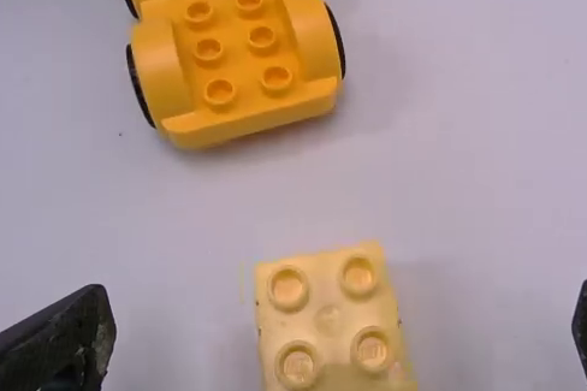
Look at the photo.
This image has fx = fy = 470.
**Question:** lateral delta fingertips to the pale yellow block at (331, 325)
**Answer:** Left by 0.3 centimeters

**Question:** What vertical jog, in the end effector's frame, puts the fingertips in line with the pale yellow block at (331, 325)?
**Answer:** Down by 0.8 centimeters

